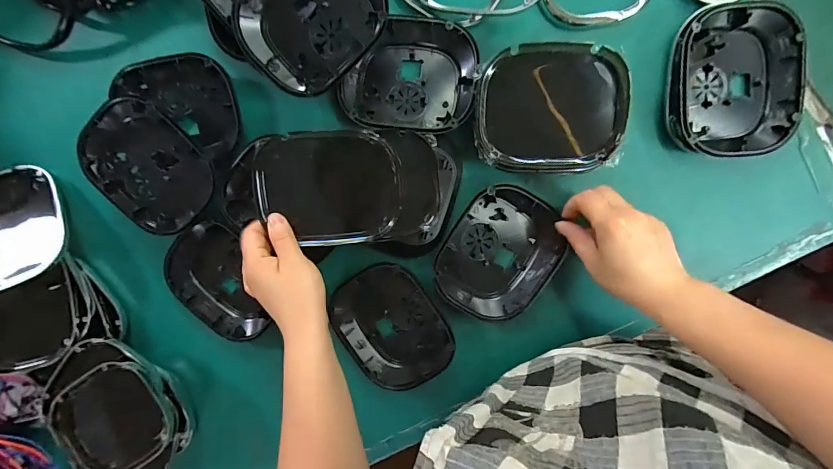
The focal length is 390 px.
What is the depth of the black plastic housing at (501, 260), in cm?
42.5
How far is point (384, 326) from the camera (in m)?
0.43
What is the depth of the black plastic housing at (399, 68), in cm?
41.1
